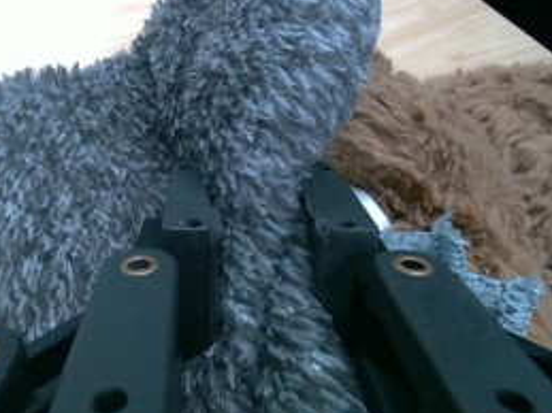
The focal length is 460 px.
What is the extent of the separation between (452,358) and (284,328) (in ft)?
0.105

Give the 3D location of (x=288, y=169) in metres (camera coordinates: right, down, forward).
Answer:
(0.002, -0.008, 0.098)

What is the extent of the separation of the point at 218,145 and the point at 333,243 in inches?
1.30

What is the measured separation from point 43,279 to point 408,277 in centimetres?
7.7

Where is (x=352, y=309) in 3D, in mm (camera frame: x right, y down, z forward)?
(14, 19, 86)

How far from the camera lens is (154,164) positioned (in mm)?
120

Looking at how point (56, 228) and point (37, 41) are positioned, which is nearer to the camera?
point (56, 228)

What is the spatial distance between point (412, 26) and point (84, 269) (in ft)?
1.265

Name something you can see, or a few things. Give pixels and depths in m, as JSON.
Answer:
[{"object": "sock", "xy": [197, 109], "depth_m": 0.103}]

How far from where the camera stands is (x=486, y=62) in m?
0.408

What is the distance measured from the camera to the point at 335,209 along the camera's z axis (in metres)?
0.091

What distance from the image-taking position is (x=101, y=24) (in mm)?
301

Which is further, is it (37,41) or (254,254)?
(37,41)

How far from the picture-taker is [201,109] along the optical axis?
10.2 centimetres

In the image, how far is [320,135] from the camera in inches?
3.95

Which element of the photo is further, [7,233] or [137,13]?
[137,13]

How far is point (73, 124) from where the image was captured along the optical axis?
0.410ft

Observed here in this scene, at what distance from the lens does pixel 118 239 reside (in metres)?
0.107
